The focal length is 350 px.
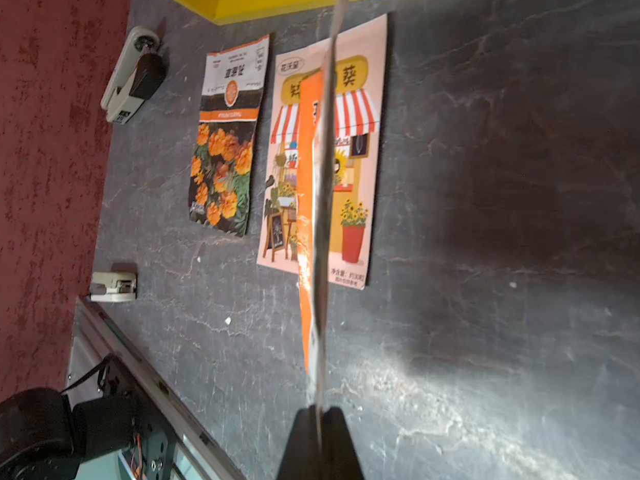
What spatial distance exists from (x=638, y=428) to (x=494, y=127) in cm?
14.3

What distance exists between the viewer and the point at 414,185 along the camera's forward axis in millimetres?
218

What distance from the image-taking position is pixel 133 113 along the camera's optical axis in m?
0.515

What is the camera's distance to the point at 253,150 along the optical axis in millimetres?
321

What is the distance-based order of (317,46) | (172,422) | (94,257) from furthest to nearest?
(94,257) → (172,422) → (317,46)

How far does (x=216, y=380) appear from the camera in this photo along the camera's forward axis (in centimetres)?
35.0

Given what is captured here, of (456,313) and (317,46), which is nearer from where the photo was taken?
(456,313)

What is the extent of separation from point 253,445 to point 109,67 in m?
0.640

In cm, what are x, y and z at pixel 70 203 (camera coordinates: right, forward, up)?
(-44.9, 61.6, 6.2)

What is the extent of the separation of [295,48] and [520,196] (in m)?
0.216

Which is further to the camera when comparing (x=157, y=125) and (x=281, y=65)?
(x=157, y=125)

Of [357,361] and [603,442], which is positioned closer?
[603,442]

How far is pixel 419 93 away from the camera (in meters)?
0.217

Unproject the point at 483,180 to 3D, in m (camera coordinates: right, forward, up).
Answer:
(0.090, 0.191, 0.031)

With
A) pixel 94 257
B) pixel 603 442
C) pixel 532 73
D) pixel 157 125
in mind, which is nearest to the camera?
pixel 603 442

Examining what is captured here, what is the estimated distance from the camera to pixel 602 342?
0.157m

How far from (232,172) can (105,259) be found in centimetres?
36.7

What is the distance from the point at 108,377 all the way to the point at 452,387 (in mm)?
506

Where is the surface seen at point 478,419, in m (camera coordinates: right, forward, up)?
(0.086, 0.190, -0.090)

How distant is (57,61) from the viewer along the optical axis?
1.835 feet

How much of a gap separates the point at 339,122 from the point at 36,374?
0.731m

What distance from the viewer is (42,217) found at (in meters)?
0.591

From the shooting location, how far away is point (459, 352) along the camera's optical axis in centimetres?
19.6
